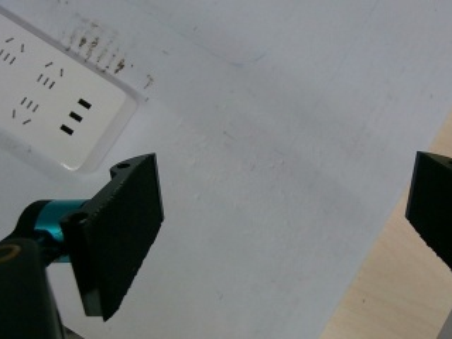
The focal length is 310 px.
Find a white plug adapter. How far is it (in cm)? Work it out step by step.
Position in the image: (21, 84)
Edges: (0, 126), (51, 45)
Apparent size = √((51 - 0)² + (126 - 45)²) = 96 px
Real size ≈ 8.6 cm
Depth = focal length × real size / apparent size = 310 × 8.6 / 96 = 27.8 cm
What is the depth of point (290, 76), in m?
0.315
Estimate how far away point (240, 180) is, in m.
0.306
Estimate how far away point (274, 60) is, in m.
0.316
